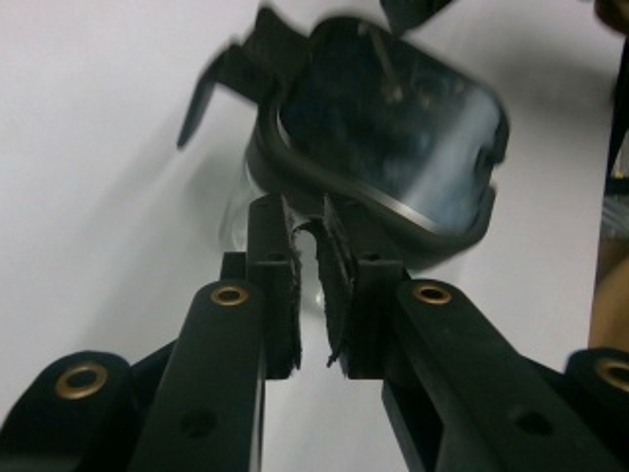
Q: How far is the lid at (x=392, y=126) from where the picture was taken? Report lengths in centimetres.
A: 13.1 cm.
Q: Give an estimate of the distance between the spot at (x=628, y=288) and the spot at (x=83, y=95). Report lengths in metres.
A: 0.311 m.
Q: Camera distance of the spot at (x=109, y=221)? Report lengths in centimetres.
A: 17.7 cm.
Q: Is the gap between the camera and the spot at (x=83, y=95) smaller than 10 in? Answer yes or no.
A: Yes.
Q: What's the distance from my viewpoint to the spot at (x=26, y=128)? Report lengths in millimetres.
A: 181 mm.
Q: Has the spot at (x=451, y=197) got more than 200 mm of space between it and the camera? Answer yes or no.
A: No.
